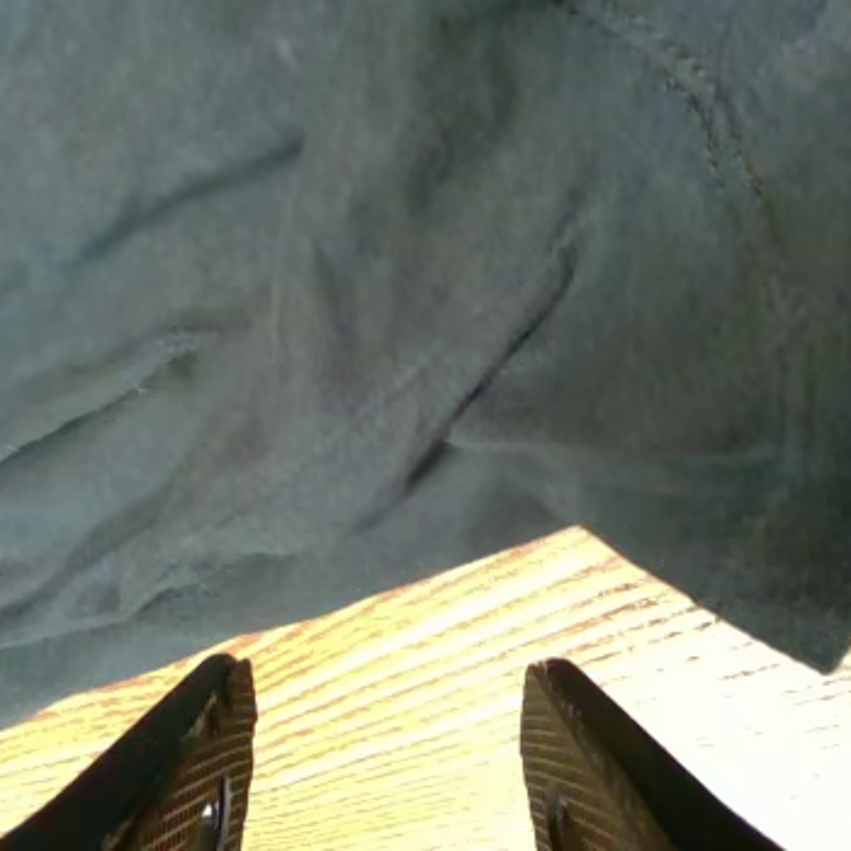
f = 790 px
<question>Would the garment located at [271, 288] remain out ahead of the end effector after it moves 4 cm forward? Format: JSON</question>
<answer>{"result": true}</answer>
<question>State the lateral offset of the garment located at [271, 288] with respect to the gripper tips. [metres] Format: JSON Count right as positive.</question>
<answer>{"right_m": -0.024}</answer>
